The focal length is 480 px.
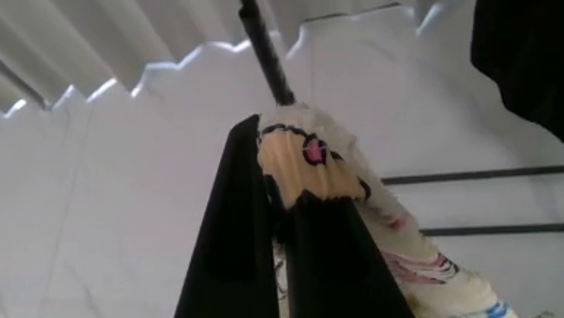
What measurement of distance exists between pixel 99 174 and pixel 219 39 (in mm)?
604

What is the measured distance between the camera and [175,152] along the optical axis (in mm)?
1453

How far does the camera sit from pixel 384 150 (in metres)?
1.324

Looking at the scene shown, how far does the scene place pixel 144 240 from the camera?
52.86 inches

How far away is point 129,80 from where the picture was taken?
1.614 meters

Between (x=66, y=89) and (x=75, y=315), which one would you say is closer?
(x=75, y=315)

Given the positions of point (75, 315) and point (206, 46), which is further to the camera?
point (206, 46)

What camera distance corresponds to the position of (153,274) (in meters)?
1.292

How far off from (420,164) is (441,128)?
0.117 m

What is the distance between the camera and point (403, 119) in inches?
53.42

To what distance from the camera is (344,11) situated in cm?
154.6

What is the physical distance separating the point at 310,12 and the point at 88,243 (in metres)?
0.998

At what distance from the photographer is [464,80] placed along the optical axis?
54.00 inches

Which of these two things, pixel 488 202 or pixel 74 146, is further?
pixel 74 146

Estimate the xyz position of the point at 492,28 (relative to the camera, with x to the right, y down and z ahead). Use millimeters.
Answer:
(350, -219, 836)

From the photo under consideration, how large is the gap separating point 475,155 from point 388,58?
38.5cm

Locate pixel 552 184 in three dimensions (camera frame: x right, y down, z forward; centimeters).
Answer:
(63.0, 5.9, 119.4)

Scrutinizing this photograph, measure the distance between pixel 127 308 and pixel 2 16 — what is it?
36.44 inches

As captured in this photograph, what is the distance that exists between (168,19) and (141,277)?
80.9 centimetres

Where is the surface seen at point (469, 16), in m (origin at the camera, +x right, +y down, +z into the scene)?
(0.548, -0.420, 1.463)

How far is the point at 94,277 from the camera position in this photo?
4.327ft
